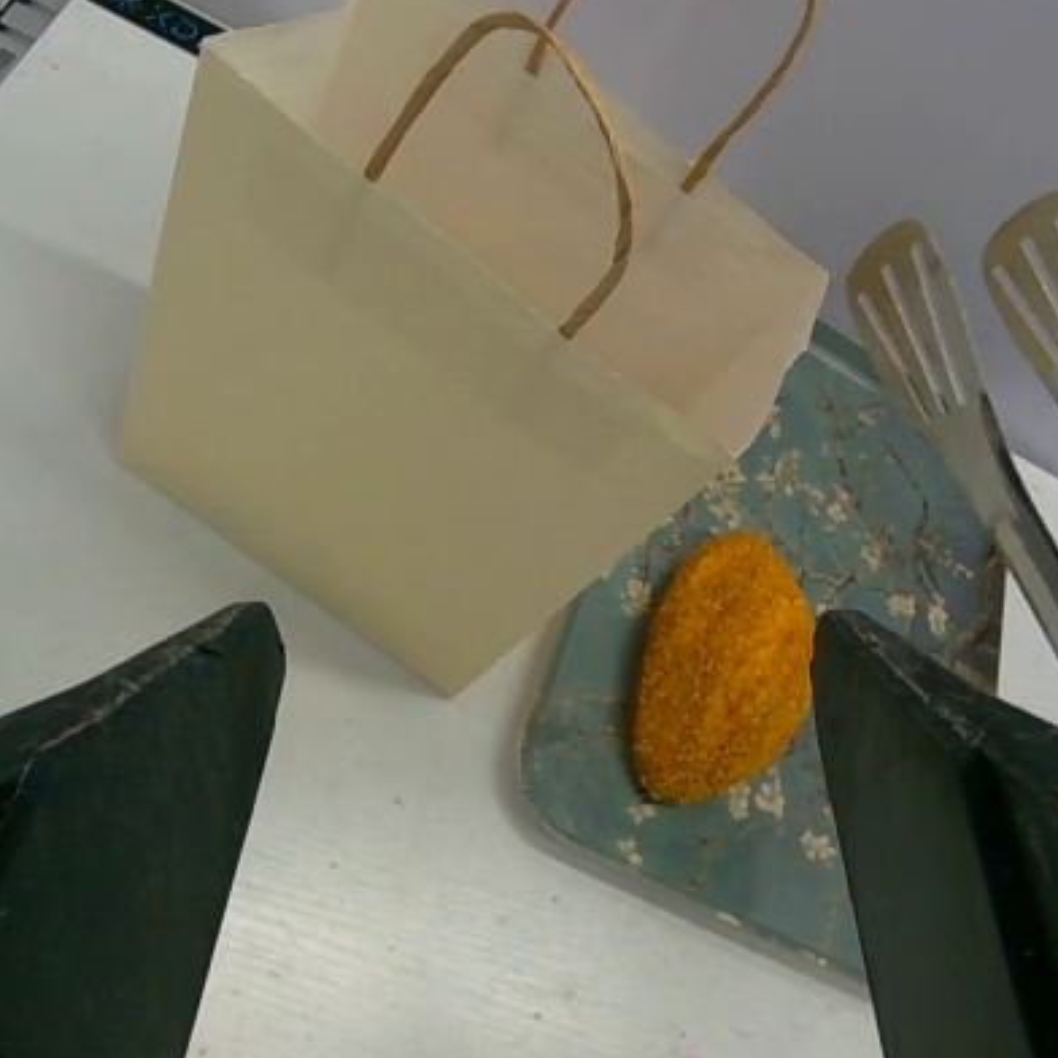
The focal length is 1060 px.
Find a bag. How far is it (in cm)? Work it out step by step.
Position in the image: (392, 387)
Opposite edges: (184, 137), (686, 498)
Apparent size = √((686 − 184)² + (498 − 137)²) = 618 px
Physical size ≈ 20.5 cm
Distance from the camera = focal length × physical size / apparent size = 1060 × 20.5 / 618 = 35.2 cm
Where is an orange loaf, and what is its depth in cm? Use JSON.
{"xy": [721, 697], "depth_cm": 56.5}
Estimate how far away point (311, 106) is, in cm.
35.3
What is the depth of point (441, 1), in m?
0.383
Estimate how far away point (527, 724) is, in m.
0.567
